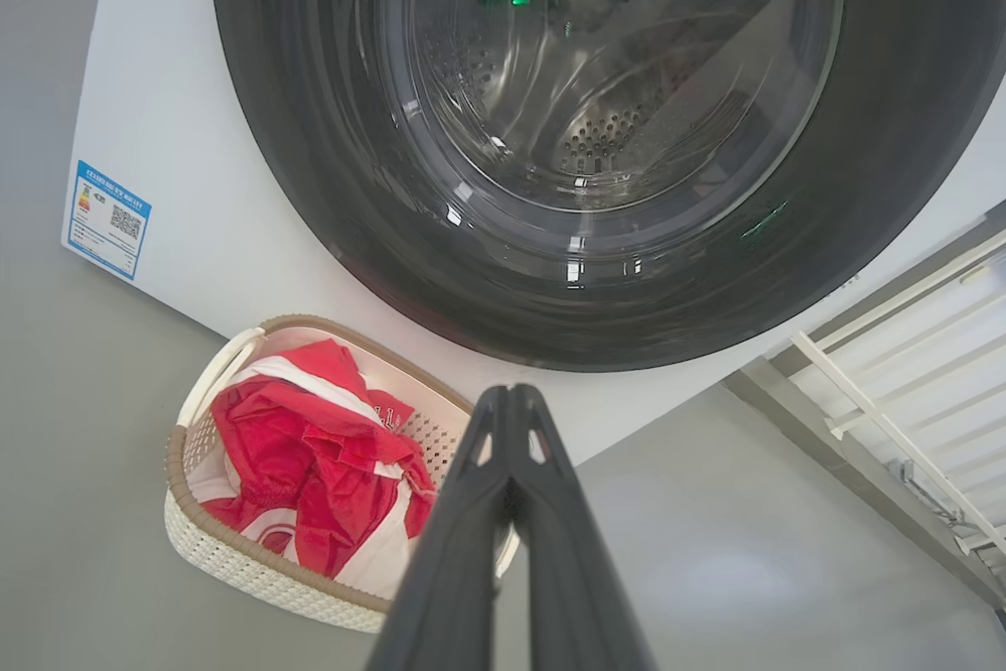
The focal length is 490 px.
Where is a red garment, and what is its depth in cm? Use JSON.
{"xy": [305, 448], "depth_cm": 44.0}
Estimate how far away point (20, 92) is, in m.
0.577
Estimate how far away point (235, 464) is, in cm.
41.6
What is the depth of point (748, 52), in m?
0.326
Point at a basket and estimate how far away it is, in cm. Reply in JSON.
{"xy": [216, 549], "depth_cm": 35.5}
